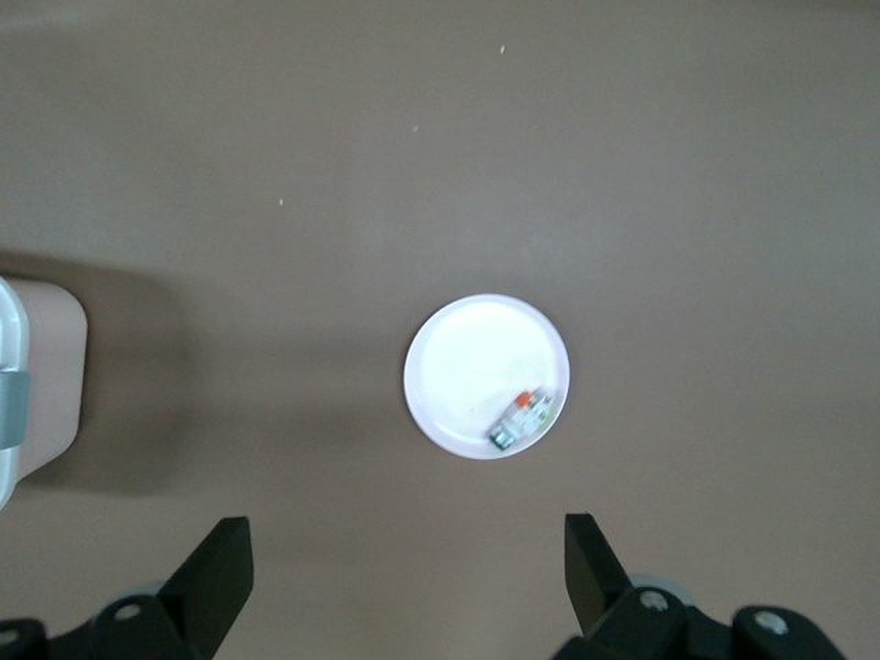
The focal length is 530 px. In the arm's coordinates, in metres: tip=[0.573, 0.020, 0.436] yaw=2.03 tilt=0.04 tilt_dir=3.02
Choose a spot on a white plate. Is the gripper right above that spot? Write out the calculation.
White plate: pixel (487, 349)
Spot straight below the gripper: (421, 354)
Offset right in the image ≈ 0.075 m
Offset up in the image ≈ 0.003 m
Image right, in the arm's axes = (cos(yaw), sin(yaw)) = (cos(2.03), sin(2.03)) = (-0.443, 0.896)
Image up, in the arm's axes = (-sin(yaw), cos(yaw)) = (-0.896, -0.443)
Move = offset right * image right + offset up * image up = 0.075 * (-0.443, 0.896) + 0.003 * (-0.896, -0.443) = (-0.036, 0.066) m
Target = tip + move = (0.573, 0.020) + (-0.036, 0.066) = (0.537, 0.086) m
Length of the move = sqrt((-0.036)^2 + 0.066^2) = 0.075 m
Lined up (within 0.02 m)? 0.075 >= 0.02, so no
